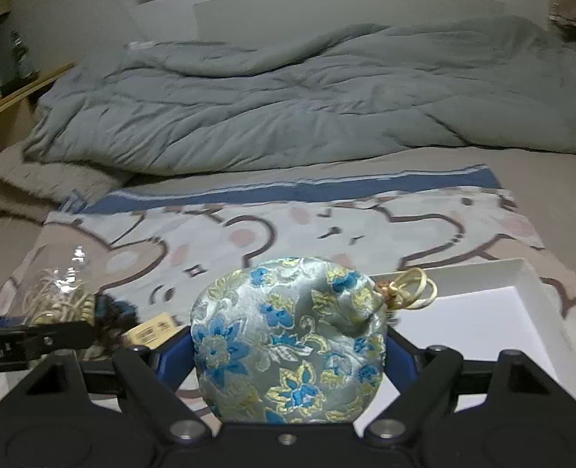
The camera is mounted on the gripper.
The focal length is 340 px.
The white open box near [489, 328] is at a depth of 35.0 centimeters.
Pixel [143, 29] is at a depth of 103.6 centimeters.
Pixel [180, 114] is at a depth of 76.9 centimeters.
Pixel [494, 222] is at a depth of 48.1 centimeters.
